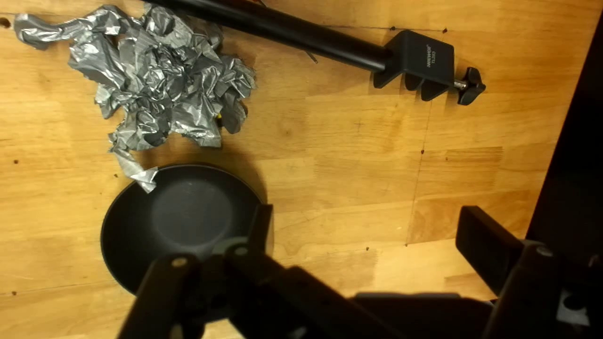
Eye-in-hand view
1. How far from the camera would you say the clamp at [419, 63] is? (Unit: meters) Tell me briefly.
It's about 0.357 m away.
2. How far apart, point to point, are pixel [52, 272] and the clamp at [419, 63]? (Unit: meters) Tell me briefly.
Approximately 0.482 m.
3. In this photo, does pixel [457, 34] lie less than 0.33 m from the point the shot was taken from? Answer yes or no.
No
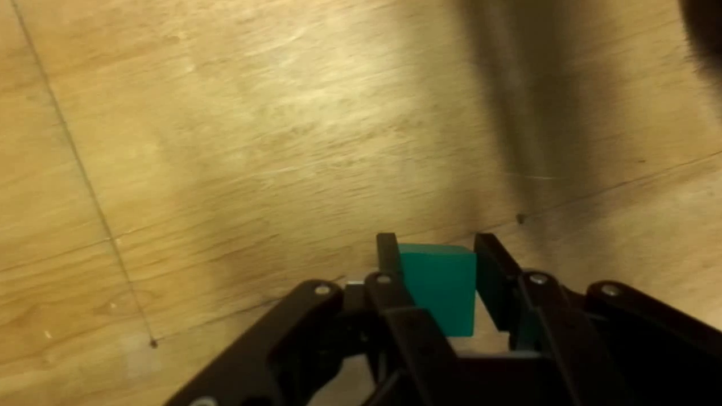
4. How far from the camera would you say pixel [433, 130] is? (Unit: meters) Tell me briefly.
It's about 0.236 m away.
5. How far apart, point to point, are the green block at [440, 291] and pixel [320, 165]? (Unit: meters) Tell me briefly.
Approximately 0.107 m.
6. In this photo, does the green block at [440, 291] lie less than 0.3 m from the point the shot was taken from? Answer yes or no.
Yes
